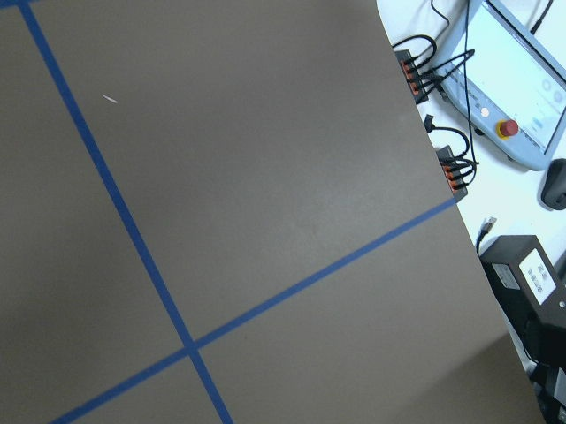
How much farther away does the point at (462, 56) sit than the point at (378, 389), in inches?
6.5 in

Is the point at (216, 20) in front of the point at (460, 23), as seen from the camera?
yep

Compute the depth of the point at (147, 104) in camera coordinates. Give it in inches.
17.0 in

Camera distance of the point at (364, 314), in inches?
19.9 in

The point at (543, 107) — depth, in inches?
29.1 in

